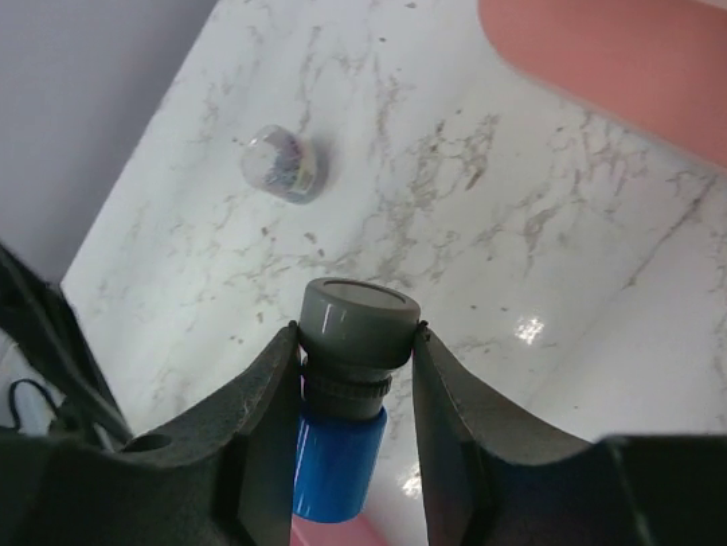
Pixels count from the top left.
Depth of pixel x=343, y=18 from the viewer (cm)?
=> 51.5
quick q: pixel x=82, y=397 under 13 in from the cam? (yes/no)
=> yes
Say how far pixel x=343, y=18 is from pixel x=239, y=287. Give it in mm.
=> 286
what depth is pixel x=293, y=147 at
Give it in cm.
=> 46.1
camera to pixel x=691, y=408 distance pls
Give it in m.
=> 0.297
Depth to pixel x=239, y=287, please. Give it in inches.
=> 20.8
